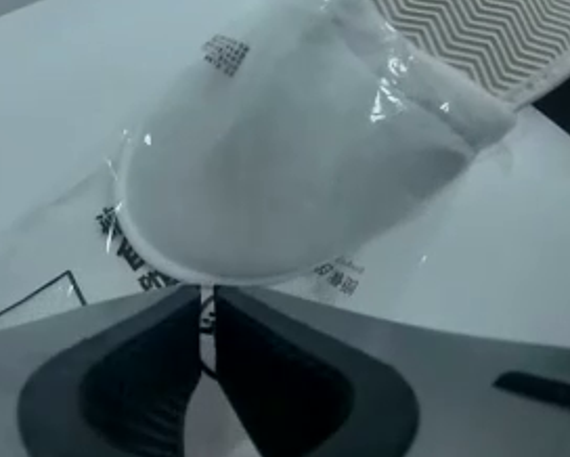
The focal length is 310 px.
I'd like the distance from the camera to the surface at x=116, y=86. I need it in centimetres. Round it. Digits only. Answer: 19
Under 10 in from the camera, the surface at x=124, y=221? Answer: yes
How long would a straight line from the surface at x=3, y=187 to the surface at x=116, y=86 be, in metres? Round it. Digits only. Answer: 0.10
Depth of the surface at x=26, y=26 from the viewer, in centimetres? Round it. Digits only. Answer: 21
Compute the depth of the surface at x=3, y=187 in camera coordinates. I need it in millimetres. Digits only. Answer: 138
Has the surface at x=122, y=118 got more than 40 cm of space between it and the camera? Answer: no
